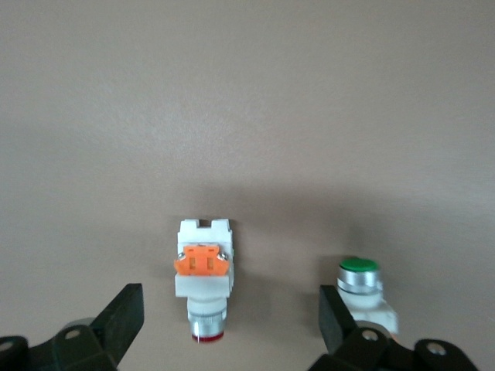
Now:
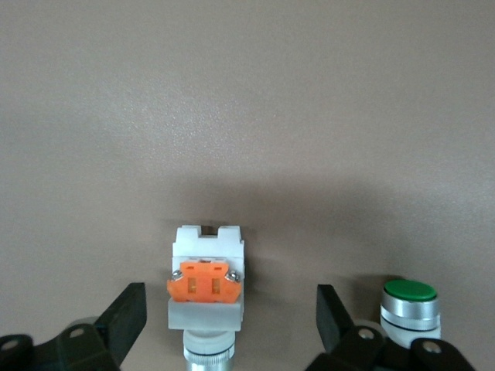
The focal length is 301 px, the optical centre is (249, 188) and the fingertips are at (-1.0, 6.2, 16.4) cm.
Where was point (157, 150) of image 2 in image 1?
[164, 162]
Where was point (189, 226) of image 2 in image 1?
[190, 220]
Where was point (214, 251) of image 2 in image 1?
[209, 238]
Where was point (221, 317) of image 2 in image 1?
[215, 286]
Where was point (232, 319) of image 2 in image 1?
[223, 288]
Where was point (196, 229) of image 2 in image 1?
[195, 222]
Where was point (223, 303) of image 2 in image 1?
[216, 276]
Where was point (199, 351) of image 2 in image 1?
[199, 312]
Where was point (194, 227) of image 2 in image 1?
[194, 220]
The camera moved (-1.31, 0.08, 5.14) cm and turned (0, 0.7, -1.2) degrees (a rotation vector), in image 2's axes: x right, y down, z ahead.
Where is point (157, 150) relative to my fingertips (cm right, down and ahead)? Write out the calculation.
In image 1: (164, 162)
Lens distortion: small
Without the rotation = (164, 162) rotated by (0, -0.7, 1.2) degrees = (161, 160)
Parallax in y = 160 - 150 = 10 px
Pixels from centre = 160 - 188 = -28 px
Depth = (focal length × move down - pixels from centre × move ahead) / parallax = (301 × 0.08 - (-28) × 5.14) / 10 = (24.08 - (-143.92)) / 10 = 168 / 10 = 16.8 cm
Right of the camera = (x - centre x) × depth / focal length = (157 - 249) × 16.8 / 301 = -5.1 cm
Down from the camera = (y - centre y) × depth / focal length = (150 - 188) × 16.8 / 301 = -2.1 cm
Offset = (right, down, depth) - fingertips = (-5.1, -2.1, 16.8) - (-1.0, 6.2, 16.4) = (-4.1, -8.3, 0.4) cm
Between the fingers? no
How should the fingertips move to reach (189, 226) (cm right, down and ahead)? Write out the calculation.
In image 1: (190, 220)
Lens distortion: small
Without the rotation = (190, 220) rotated by (0, -0.7, 1.2) degrees = (186, 219)
Parallax in y = 219 - 226 = -7 px, too small to triangulate
Estimated depth ≈ 16.9 cm
Right of the camera = (x - centre x) × depth / focal length = (189 - 249) × 16.9 / 301 = -3.4 cm
Down from the camera = (y - centre y) × depth / focal length = (226 - 188) × 16.9 / 301 = 2.1 cm
Offset = (right, down, depth) - fingertips = (-3.4, 2.1, 16.9) - (-1.0, 6.2, 16.4) = (-2.4, -4.1, 0.5) cm
Between the fingers? no
